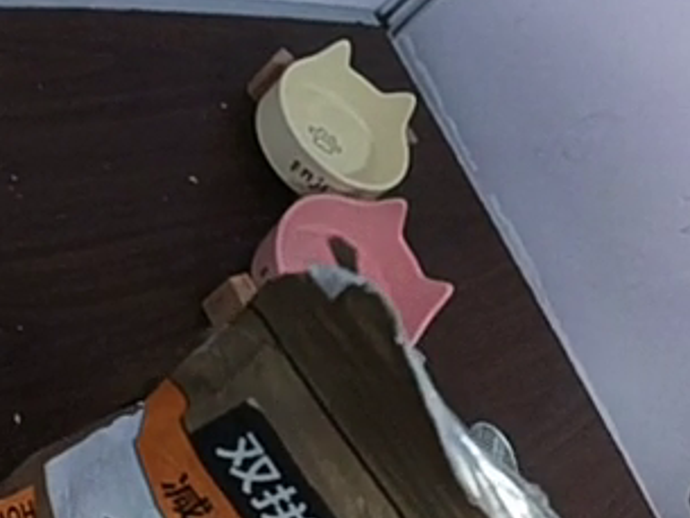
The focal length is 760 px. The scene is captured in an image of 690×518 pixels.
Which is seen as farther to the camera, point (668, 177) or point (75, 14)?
point (668, 177)

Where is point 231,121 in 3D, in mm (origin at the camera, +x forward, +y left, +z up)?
(599, 92, 109)

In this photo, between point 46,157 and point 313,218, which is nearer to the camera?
point 46,157

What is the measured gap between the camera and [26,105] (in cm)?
48.3

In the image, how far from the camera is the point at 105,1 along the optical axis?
58.1 cm

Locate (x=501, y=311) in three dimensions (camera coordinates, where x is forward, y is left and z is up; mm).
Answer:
(698, -145, -49)

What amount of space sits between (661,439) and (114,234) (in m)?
0.586

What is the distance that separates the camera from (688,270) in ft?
2.274

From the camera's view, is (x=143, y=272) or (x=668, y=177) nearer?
(x=143, y=272)

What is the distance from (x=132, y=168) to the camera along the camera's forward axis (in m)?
0.517

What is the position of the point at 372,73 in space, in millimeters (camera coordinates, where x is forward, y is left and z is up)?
(762, -26, 189)

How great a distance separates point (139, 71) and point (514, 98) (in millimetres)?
409

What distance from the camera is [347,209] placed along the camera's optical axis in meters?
0.553

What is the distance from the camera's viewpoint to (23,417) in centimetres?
38.9

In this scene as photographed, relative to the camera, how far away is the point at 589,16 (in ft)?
2.337

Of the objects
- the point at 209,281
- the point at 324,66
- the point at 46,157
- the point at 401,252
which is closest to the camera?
the point at 46,157

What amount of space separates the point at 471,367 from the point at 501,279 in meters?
0.121

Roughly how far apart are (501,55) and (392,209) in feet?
1.052

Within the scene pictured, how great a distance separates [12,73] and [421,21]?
502 mm

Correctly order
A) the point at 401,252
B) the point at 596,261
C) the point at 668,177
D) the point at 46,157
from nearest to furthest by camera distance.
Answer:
1. the point at 46,157
2. the point at 401,252
3. the point at 668,177
4. the point at 596,261

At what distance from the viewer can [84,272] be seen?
0.456 metres

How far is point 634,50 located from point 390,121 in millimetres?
263

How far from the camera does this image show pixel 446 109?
84.3 centimetres
